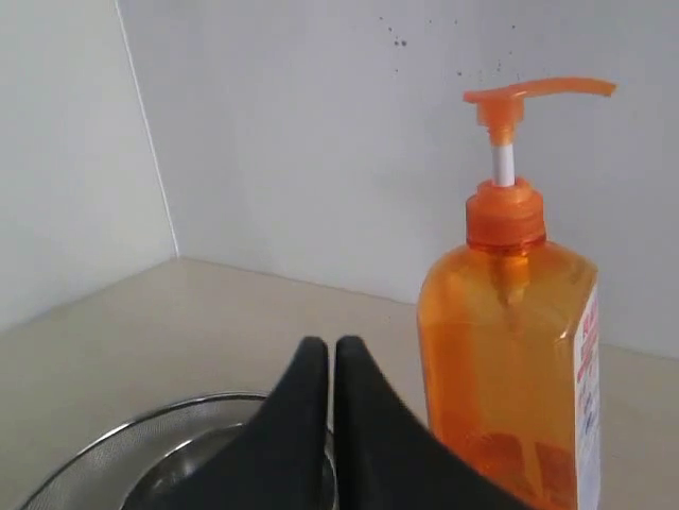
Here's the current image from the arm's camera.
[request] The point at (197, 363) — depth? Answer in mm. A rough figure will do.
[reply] 595
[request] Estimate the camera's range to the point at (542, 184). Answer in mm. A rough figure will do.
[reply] 499
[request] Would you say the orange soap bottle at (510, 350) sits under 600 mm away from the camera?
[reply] Yes.
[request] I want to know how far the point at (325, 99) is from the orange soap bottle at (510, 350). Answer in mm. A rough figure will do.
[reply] 452
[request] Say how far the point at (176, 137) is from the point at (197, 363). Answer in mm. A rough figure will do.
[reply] 390
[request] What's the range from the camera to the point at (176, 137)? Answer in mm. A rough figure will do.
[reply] 826
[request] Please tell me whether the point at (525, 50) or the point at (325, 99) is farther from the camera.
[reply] point at (325, 99)
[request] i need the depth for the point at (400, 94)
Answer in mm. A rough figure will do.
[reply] 556
